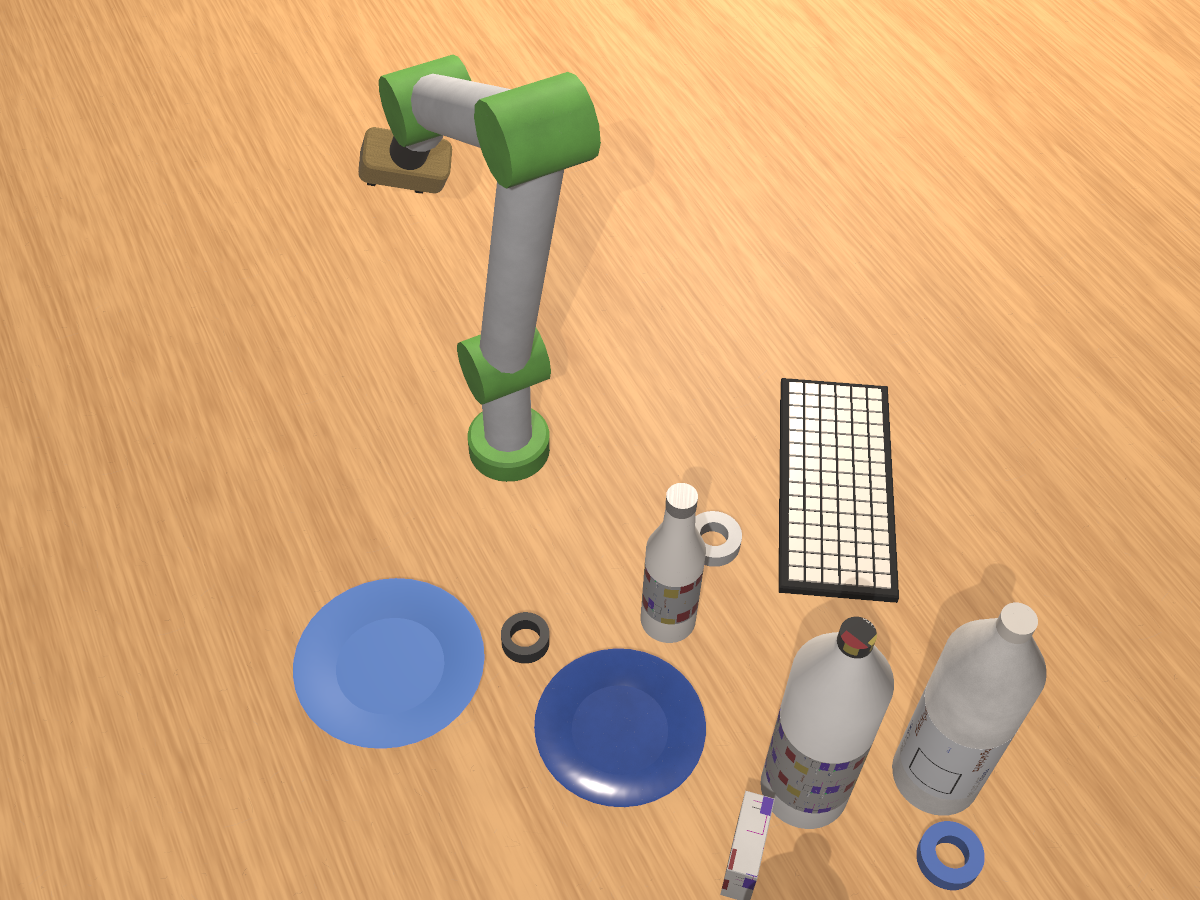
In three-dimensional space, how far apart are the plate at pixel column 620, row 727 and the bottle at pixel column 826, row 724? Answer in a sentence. They're about 1.0 feet apart.
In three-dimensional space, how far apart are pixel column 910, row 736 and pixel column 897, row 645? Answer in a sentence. They're about 0.6 feet apart.
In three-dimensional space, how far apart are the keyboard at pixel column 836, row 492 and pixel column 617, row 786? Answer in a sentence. They're about 1.4 feet apart.
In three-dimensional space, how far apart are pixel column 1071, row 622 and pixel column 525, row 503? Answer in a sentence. They're about 2.0 feet apart.
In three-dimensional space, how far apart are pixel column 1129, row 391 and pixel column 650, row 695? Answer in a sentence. They're about 2.4 feet apart.
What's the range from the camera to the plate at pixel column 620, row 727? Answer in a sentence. I'd say 4.4 feet.
